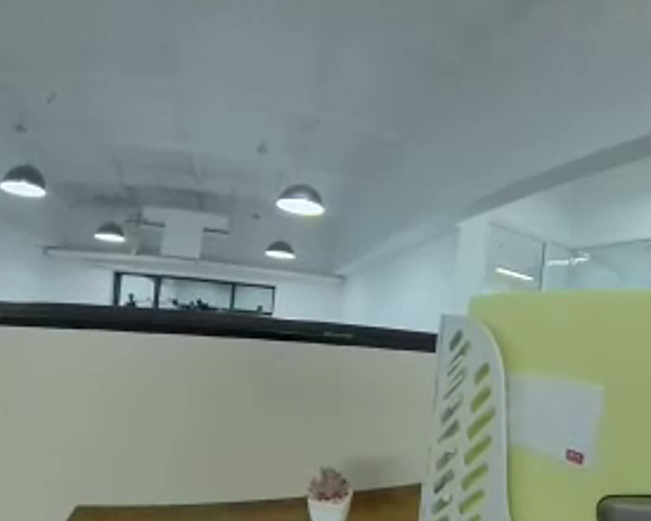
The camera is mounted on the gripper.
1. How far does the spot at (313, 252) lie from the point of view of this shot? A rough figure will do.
6.0 m
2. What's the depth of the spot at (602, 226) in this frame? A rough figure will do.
3.3 m
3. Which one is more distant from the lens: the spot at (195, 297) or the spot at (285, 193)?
the spot at (195, 297)
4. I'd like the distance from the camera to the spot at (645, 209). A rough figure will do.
2.9 m
